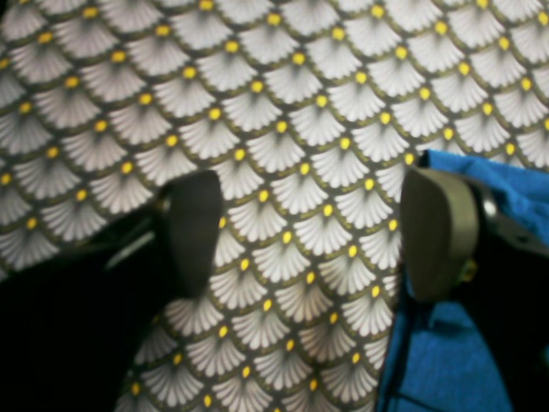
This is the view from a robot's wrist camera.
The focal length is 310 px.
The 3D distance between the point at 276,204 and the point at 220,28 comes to 105 mm.
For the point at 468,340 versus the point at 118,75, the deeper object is the point at 118,75.
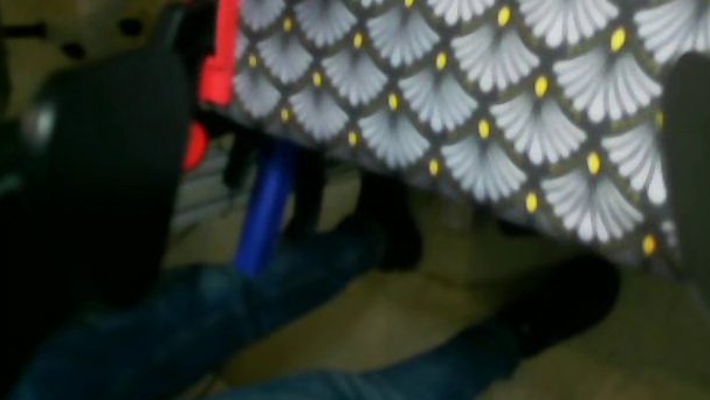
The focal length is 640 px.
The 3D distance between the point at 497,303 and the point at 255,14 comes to 968 mm.
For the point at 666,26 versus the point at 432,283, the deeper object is the point at 432,283.
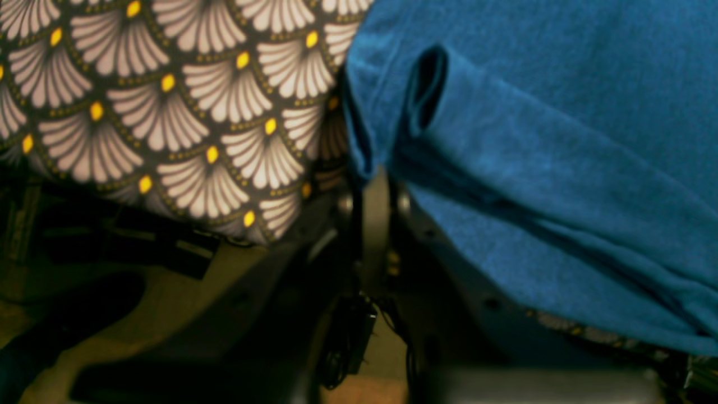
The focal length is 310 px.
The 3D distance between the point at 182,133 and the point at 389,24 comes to 94 mm.
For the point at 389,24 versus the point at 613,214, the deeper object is the point at 613,214.
